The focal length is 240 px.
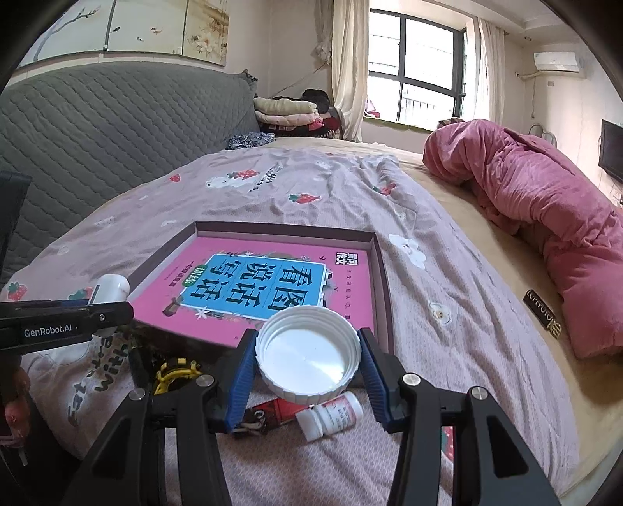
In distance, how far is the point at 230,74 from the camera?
121.5 cm

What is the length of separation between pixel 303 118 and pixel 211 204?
1.537 m

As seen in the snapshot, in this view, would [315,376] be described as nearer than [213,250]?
Yes

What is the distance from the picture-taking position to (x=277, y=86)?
2.137 meters

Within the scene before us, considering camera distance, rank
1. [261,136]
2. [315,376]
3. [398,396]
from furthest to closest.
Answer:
1. [261,136]
2. [315,376]
3. [398,396]

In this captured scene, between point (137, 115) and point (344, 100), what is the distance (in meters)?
2.188

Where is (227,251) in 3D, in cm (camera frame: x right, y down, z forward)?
(-12.4, -3.2, 34.9)

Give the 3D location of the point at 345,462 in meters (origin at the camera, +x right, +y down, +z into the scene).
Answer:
(0.026, 0.136, 0.131)

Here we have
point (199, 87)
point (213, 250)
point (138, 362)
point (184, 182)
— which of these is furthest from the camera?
point (199, 87)

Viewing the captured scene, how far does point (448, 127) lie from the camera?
2.373 feet

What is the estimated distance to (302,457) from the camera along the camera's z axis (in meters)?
0.138

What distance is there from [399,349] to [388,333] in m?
0.025

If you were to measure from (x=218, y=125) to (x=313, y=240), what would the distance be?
1.237 metres

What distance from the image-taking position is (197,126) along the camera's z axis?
0.963 meters

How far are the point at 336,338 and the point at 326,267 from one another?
20.1cm

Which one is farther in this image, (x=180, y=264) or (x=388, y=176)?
(x=388, y=176)

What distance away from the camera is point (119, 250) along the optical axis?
0.336 meters

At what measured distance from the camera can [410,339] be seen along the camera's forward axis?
220 millimetres

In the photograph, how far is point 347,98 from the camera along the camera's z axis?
6.681 feet

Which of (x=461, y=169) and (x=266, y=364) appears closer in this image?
(x=266, y=364)

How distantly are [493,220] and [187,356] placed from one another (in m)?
0.783

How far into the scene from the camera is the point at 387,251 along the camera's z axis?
356 mm

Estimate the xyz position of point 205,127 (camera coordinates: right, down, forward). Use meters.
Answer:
(-0.557, -0.783, 1.031)
